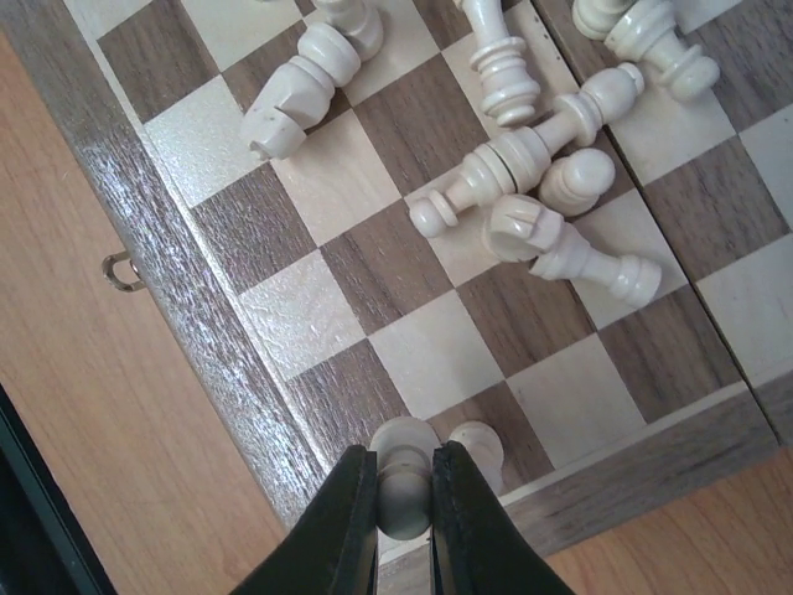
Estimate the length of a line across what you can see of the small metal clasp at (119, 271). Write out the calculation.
True size ≈ 1.5 cm
Edges: (111, 255), (130, 292)
Size in the image = √((130 − 111)² + (292 − 255)²) = 42 px
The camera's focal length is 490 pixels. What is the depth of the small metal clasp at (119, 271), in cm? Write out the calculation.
Depth = focal length × true size ÷ size in the image = 490 × 1.5 ÷ 42 = 17.5 cm
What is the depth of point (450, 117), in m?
0.140
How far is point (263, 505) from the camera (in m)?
0.181
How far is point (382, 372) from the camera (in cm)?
14.7
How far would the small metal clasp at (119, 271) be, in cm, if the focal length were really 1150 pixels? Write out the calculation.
Depth = focal length × true size ÷ size in the image = 1150 × 1.5 ÷ 42 = 41.1 cm
